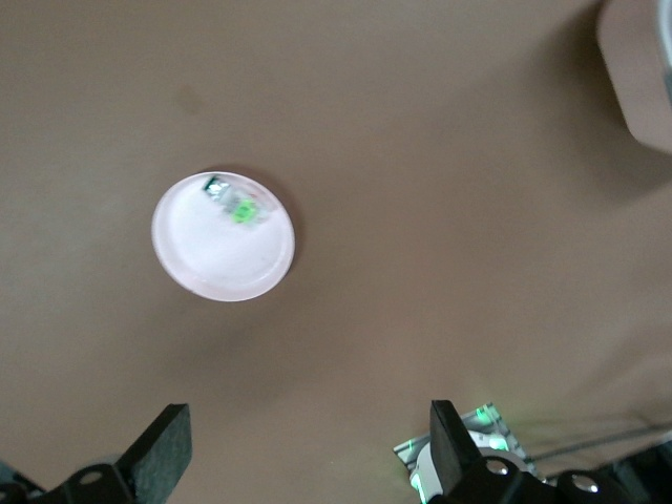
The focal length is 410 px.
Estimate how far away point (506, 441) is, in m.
0.713
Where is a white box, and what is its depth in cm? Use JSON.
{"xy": [641, 75], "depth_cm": 41.6}
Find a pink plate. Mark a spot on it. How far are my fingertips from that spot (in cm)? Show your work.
Where the fingertips would meet: pixel (313, 410), depth ≈ 16.4 cm
Pink plate: pixel (205, 268), depth ≈ 57.3 cm
Forward = object depth - fingertip depth = 57.3 - 16.4 = 40.9 cm
Right of the fingertips ≈ -17.9 cm
Down from the fingertips ≈ -4.6 cm
Total distance = √(forward² + right² + down²) = √(40.9² + (-17.9)² + (-4.6)²) = 44.9 cm
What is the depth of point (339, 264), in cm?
57.7
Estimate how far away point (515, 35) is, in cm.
46.6
